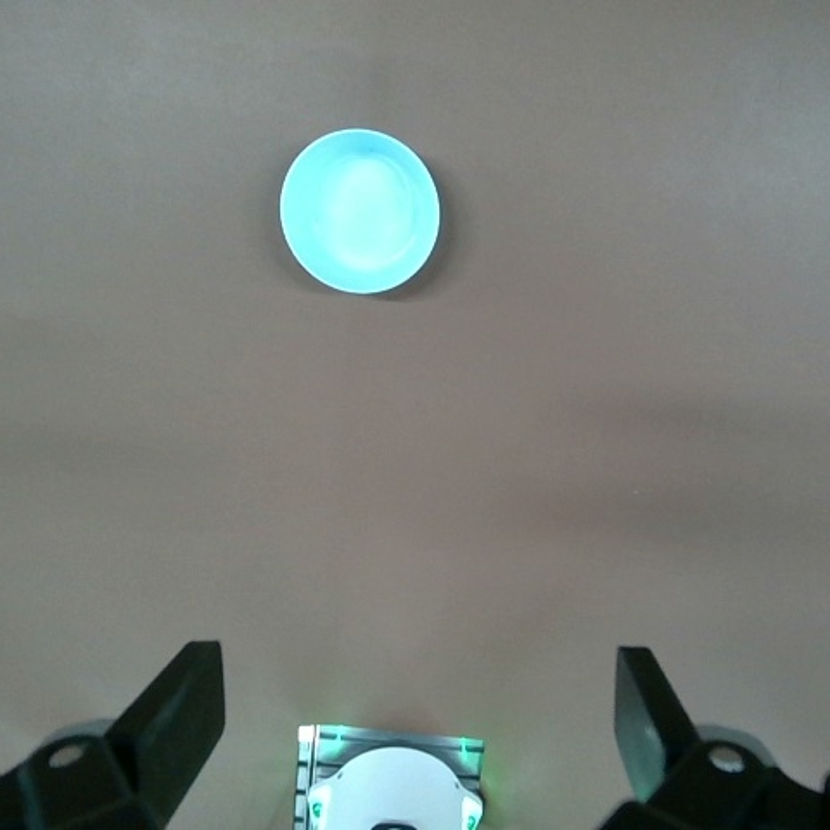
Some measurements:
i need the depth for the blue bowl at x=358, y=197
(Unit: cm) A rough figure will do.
That's 54 centimetres.
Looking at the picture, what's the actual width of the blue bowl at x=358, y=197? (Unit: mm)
Approximately 121 millimetres.
